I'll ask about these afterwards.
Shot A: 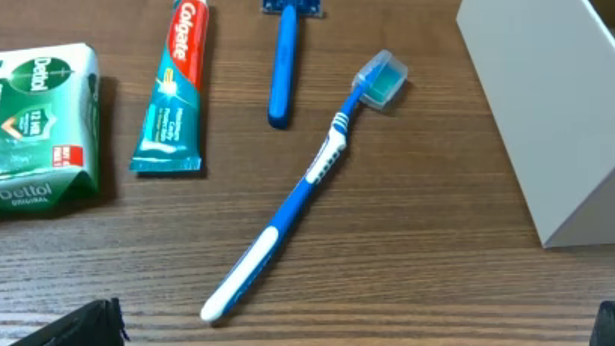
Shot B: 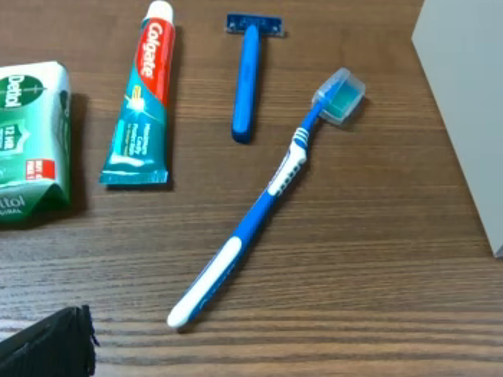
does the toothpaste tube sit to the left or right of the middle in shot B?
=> left
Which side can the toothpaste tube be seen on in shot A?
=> left
